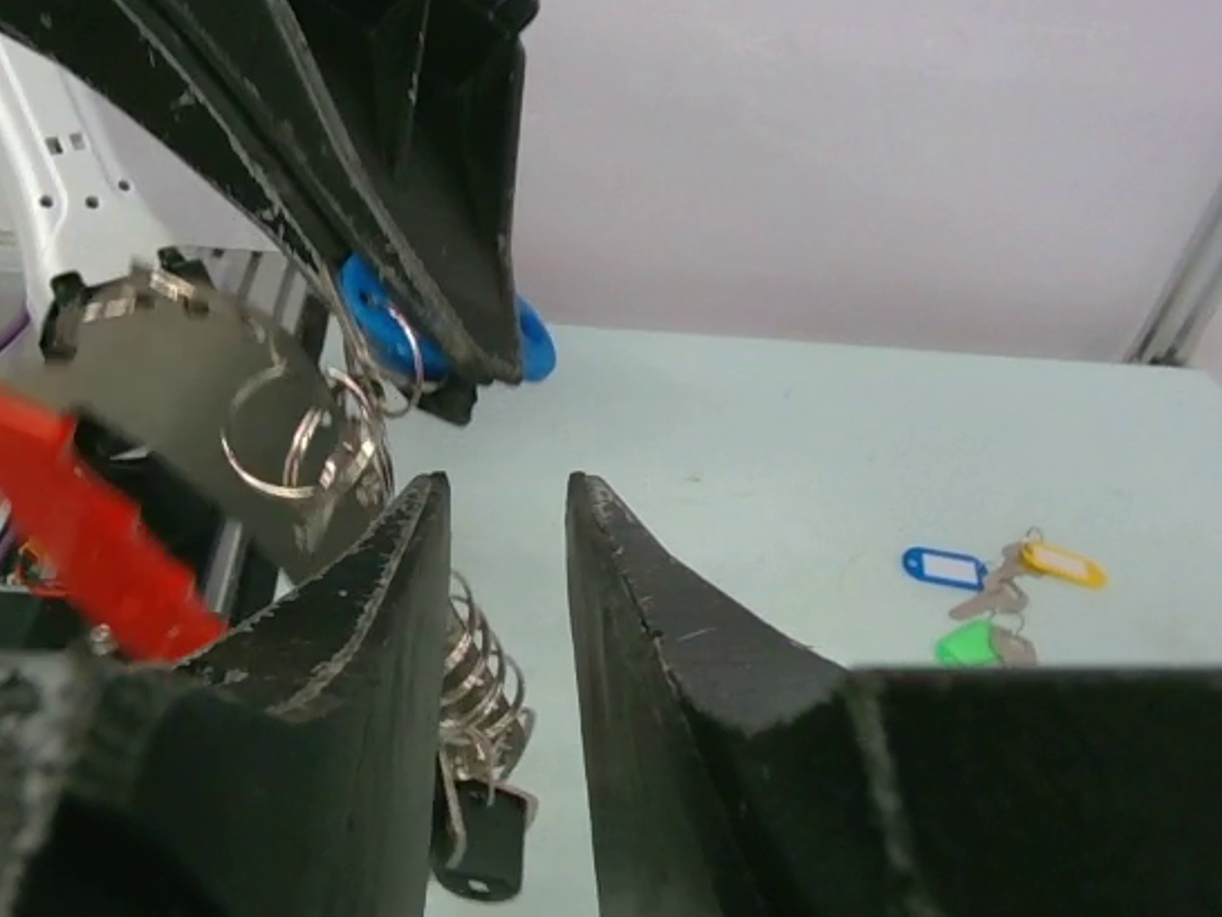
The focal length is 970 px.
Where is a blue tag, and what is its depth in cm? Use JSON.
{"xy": [936, 568], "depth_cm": 55.1}
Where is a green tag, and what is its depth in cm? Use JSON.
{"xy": [969, 646], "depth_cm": 50.7}
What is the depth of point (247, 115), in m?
0.154
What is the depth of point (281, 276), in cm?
73.9
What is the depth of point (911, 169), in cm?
74.6
